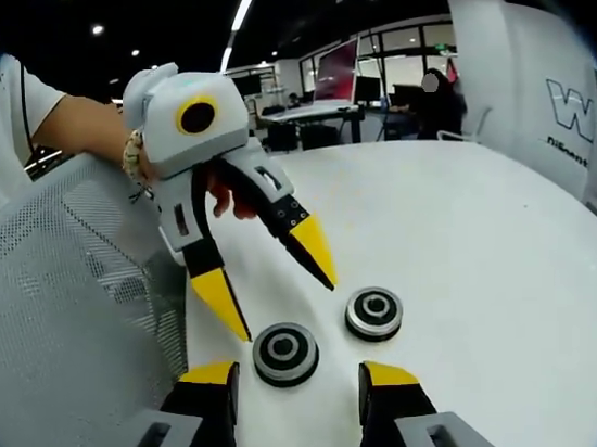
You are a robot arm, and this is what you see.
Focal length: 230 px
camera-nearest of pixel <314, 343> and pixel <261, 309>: pixel <314, 343>
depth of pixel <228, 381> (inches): 3
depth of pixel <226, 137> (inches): 6
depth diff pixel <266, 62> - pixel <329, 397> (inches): 165
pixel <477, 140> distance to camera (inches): 52
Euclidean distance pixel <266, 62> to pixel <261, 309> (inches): 223
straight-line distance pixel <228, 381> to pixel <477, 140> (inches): 81
